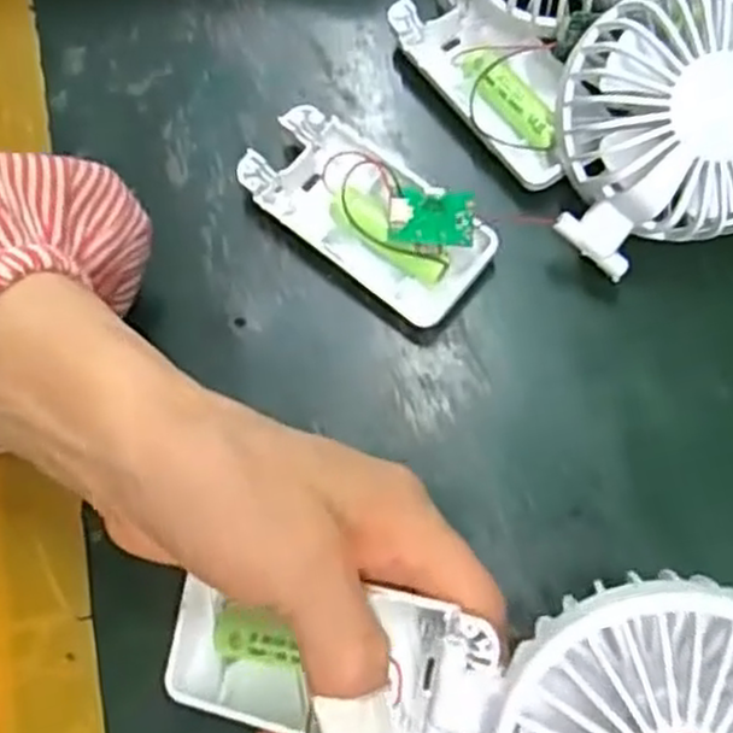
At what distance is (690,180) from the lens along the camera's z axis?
0.282 meters

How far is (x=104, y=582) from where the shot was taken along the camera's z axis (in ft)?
1.001

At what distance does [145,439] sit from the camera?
0.220 meters

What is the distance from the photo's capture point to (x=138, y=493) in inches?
8.75

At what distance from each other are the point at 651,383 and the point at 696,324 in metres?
0.029

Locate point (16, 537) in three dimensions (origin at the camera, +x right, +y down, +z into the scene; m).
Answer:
(-0.116, 0.056, 0.307)

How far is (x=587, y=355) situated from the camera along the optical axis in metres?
0.318

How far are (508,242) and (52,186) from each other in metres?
0.163

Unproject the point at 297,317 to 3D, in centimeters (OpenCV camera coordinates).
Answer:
(-2.5, -1.8, 32.6)

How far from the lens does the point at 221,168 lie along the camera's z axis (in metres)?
0.345

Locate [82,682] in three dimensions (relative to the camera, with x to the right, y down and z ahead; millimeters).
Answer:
(-90, 101, 296)

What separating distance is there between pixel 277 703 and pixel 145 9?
0.270 metres

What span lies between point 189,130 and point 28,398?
0.150 metres

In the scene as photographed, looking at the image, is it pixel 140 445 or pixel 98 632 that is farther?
pixel 98 632

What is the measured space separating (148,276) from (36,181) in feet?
0.234

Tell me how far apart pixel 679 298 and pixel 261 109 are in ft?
0.578

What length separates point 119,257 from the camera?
28.8 centimetres

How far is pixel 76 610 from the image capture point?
30.2 centimetres

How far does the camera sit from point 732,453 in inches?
11.96

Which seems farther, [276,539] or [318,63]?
[318,63]

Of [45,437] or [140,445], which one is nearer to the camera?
[140,445]

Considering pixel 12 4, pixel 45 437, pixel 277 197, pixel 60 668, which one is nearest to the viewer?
pixel 45 437

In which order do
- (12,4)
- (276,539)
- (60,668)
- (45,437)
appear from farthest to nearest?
(12,4) > (60,668) > (45,437) > (276,539)
